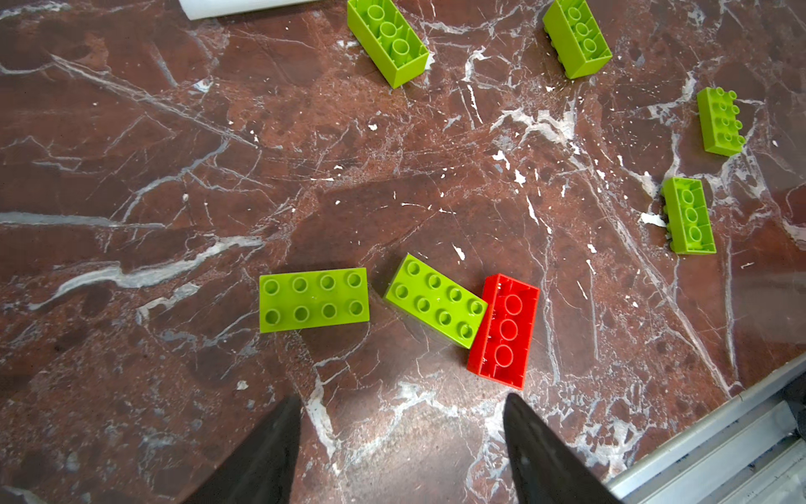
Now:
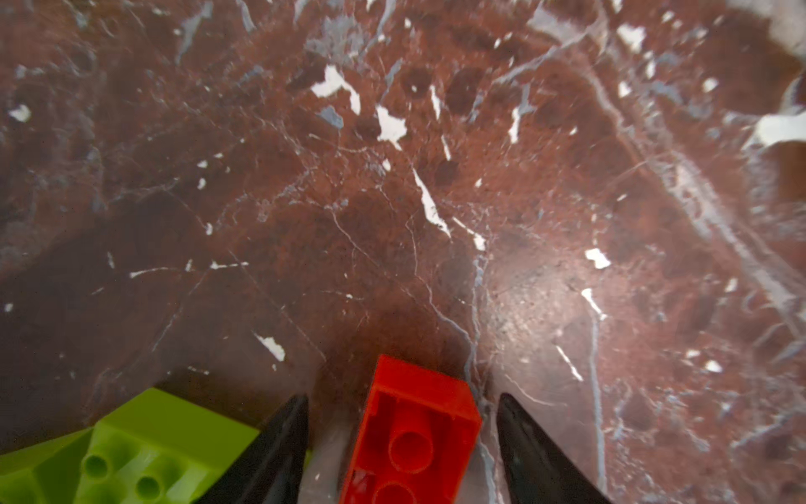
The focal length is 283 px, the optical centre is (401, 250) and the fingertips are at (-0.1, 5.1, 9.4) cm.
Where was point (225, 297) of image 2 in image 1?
[443, 225]
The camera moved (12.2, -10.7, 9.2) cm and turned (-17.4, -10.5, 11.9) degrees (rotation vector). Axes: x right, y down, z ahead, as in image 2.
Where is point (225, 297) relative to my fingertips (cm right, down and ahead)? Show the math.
Match in image 1: (443, 225)
Lens distortion: small
With the camera's turn undone = (443, 225) rotated by (17.4, 10.5, -11.9) degrees = (487, 115)
Disparity in x = 487 - 225 = 262 px
Pixels from centre = 487 - 401 = 86 px
Depth = (focal length * move right - pixels from centre * move ahead) / disparity = (283 * 12.2 - 86 * 9.2) / 262 = (3452.6 - 791.2) / 262 = 2661.4 / 262 = 10.2 cm
Right of the camera = (x - centre x) * depth / focal length = (225 - 401) * 10.2 / 283 = -6.3 cm
Down from the camera = (y - centre y) * depth / focal length = (297 - 250) * 10.2 / 283 = 1.7 cm
From the fingertips = (right, down, depth) - fingertips = (-6.3, 1.7, 10.2) - (-0.1, 5.1, 9.4) = (-6.2, -3.4, 0.8) cm
Between the fingers? no
